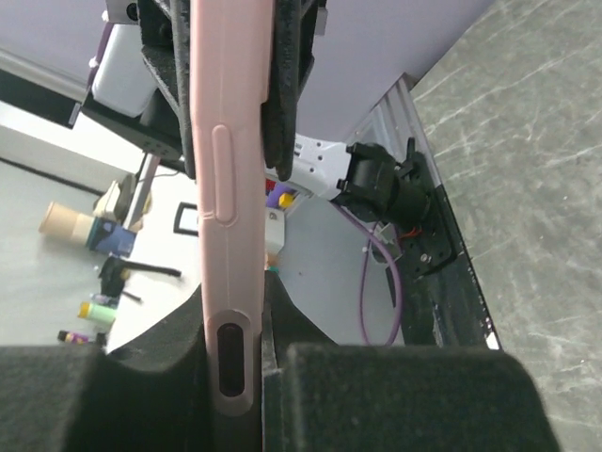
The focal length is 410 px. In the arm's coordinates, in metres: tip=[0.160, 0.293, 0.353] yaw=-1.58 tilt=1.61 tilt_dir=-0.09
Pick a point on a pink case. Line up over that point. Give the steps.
Pink case: at (229, 23)
Spot straight below the gripper: right of the picture
Gap right in the picture ~ 0.083 m, ignoring height (the point only appears left of the landing spot because of the viewpoint)
Gap up in the picture ~ -0.024 m
Picture right, in the arm's axes = (cos(yaw), sin(yaw)) = (cos(-1.58), sin(-1.58)) = (-0.009, -1.000)
Picture up, in the arm's axes = (-sin(yaw), cos(yaw)) = (1.000, -0.009)
Move = gap right * picture right + gap up * picture up = 0.083 * (-0.009, -1.000) + (-0.024) * (1.000, -0.009) = (-0.025, -0.083) m
Target = tip + move = (0.160, 0.293) + (-0.025, -0.083) = (0.135, 0.210) m
Distance to move = sqrt((-0.025)**2 + (-0.083)**2) = 0.087 m
Already lined up (within 0.02 m)? 0.087 >= 0.02, so no
